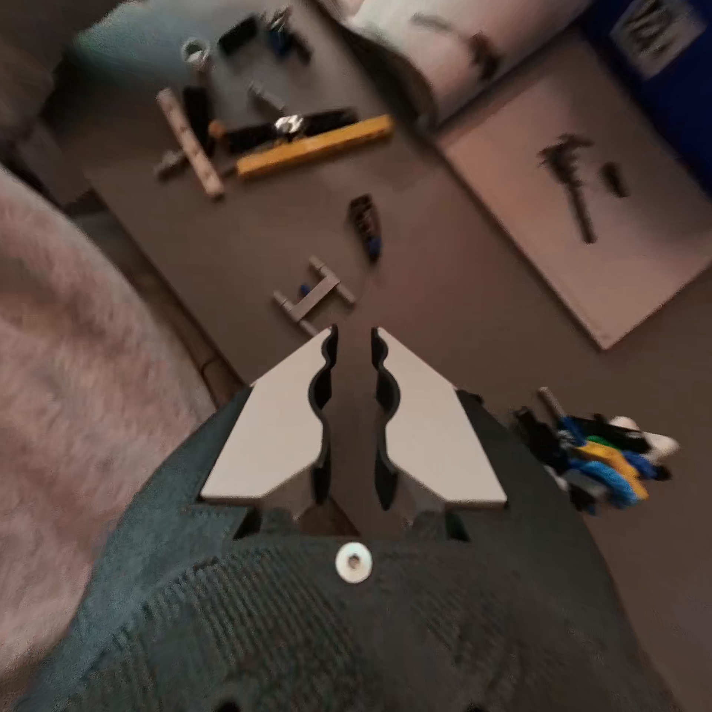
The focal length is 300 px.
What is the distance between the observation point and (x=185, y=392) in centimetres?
16.0

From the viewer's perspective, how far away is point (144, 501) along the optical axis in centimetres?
6.2

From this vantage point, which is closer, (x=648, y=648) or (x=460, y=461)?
(x=460, y=461)

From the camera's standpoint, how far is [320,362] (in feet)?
0.34

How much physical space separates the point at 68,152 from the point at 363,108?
190 mm

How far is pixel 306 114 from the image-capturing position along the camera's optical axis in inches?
7.78

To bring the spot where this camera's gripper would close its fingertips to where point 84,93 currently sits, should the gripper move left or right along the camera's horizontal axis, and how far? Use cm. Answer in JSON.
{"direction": "left", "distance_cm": 17.3}

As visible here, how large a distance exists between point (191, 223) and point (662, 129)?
32.3 centimetres

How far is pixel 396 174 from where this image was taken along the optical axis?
199 mm

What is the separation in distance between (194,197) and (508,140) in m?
0.21

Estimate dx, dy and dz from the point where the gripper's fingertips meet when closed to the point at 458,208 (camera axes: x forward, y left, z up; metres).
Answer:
(0.048, -0.069, 0.084)

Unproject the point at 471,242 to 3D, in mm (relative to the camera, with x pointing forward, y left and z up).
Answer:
(200, -78, 76)

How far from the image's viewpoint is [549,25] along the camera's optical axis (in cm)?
17.9

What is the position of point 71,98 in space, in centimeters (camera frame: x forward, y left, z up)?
(18.9, 18.0, 16.3)

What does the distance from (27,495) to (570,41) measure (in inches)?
15.29

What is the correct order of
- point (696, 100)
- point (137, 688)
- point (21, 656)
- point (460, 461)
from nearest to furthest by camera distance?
point (137, 688) → point (460, 461) → point (21, 656) → point (696, 100)

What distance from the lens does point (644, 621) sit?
0.20 m

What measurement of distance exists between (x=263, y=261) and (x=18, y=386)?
0.418 ft

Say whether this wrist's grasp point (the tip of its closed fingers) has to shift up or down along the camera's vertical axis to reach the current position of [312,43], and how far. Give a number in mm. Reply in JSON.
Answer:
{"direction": "up", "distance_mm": 194}

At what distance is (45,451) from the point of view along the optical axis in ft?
0.38

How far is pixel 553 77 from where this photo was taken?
202mm

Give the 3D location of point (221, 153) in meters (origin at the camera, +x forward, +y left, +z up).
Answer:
(0.193, 0.087, 0.131)

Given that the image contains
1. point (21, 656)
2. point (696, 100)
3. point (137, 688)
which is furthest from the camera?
point (696, 100)

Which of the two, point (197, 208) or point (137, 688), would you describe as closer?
point (137, 688)

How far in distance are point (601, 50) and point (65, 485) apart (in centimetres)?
39.3

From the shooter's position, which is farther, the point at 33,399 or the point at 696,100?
the point at 696,100

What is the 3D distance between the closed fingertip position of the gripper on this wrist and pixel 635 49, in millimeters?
256
